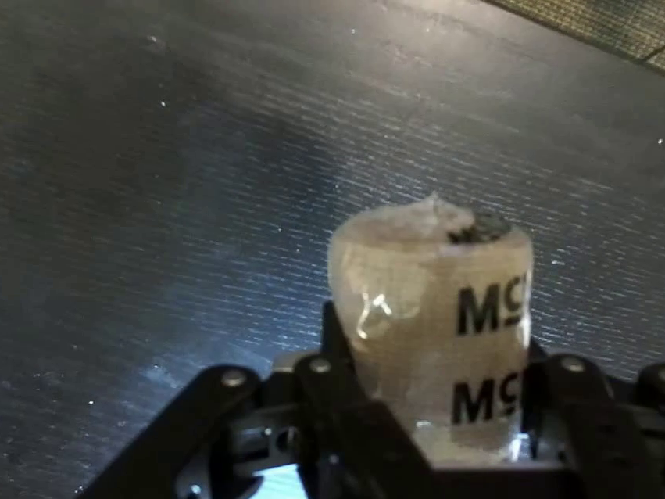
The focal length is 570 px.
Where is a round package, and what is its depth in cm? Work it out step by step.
Pixel: (421, 292)
Opposite edges: (341, 325), (530, 332)
Size in the image = sqrt((530 - 341)**2 + (332 - 325)**2) = 189 px
True size ~ 4.6 cm
Distance = focal length * true size / size in the image = 570 * 4.6 / 189 = 13.9 cm
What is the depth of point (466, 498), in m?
0.089
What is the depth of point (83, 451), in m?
0.324
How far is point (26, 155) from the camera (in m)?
0.248
